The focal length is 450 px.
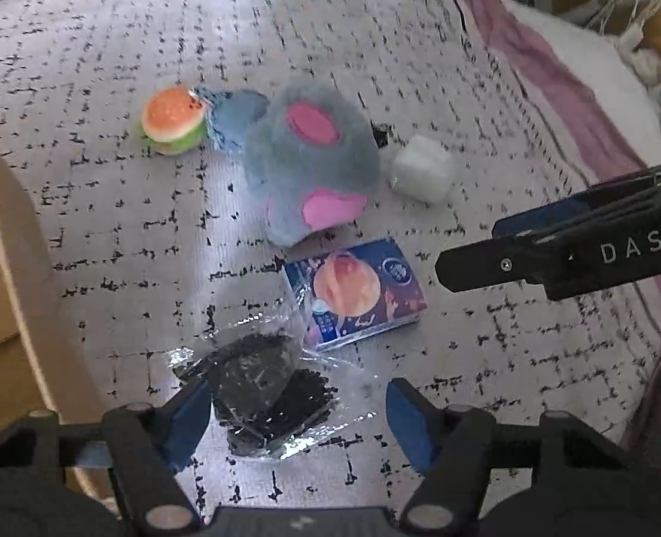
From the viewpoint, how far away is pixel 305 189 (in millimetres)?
232

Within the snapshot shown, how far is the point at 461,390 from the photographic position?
25.4cm

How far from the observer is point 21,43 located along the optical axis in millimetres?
347

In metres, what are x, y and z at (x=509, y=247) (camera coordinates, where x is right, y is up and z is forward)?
(0.065, 0.008, 0.153)

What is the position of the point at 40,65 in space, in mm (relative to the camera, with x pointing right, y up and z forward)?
(-280, 203, 336)

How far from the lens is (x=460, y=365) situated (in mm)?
262

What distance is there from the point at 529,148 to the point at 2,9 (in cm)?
63.7

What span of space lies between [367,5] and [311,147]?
0.39 meters

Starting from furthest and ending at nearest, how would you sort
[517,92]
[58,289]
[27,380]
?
[517,92] > [58,289] > [27,380]

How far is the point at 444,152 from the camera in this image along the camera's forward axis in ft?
1.05

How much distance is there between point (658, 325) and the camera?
34.1 centimetres

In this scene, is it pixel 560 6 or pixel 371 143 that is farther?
pixel 560 6

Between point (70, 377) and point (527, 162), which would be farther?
point (527, 162)

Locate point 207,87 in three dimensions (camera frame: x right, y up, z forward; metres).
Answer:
(-0.103, 0.156, 0.349)

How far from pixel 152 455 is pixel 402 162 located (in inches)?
10.96

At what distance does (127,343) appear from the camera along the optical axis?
233mm

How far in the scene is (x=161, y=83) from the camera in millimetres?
346

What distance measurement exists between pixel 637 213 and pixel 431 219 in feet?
0.71

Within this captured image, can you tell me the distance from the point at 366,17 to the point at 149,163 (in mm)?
335

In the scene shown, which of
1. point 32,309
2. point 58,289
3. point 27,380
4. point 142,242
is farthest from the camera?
point 142,242

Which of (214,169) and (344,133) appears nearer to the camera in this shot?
(344,133)

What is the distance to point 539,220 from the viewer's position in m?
0.21

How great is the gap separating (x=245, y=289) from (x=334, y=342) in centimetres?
6.4
